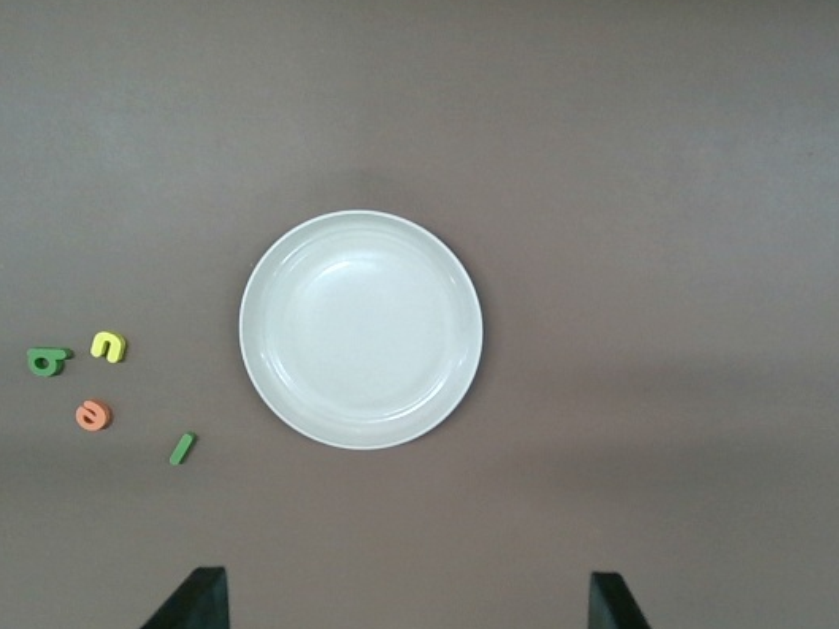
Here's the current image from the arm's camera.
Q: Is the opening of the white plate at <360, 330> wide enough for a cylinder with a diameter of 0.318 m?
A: No
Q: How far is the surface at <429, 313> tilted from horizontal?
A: About 5 degrees
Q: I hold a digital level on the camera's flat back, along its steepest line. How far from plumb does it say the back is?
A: About 83 degrees
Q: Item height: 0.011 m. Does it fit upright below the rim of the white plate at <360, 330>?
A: Yes
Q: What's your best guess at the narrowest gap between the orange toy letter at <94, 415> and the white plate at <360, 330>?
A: About 0.133 m
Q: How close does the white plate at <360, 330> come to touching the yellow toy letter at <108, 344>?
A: About 0.105 m
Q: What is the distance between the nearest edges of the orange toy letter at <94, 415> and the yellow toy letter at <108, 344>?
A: About 0.037 m
